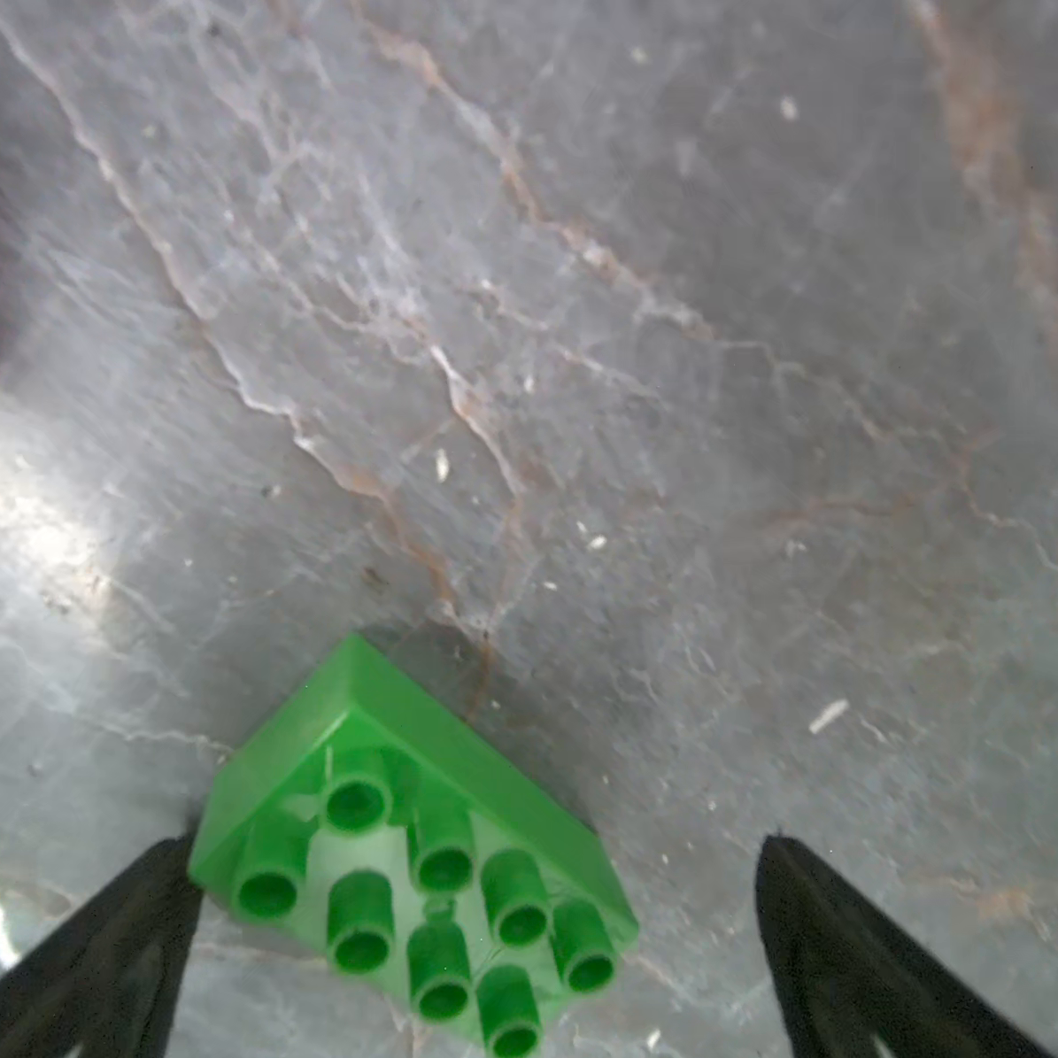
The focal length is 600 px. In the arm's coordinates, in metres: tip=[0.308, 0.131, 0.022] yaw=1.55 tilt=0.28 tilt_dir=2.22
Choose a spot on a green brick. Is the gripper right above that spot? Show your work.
Green brick: at (382, 838)
Where the gripper would land: (485, 870)
Error right in the picture ≈ -0.016 m
Error up in the picture ≈ 0.014 m
Picture right, in the arm's axes = (cos(yaw), sin(yaw)) = (cos(1.55), sin(1.55)) = (0.021, 1.000)
Picture up, in the arm's axes = (-sin(yaw), cos(yaw)) = (-1.000, 0.021)
Move = error right × picture right + error up × picture up = -0.016 × (0.021, 1.000) + 0.014 × (-1.000, 0.021) = (-0.014, -0.016) m
New position = tip + move = (0.308, 0.131) + (-0.014, -0.016) = (0.294, 0.115) m
Distance to move = √((-0.014)² + (-0.016)²) = 0.021 m
Lined up (within 0.02 m)? 0.021 ≥ 0.02, so no
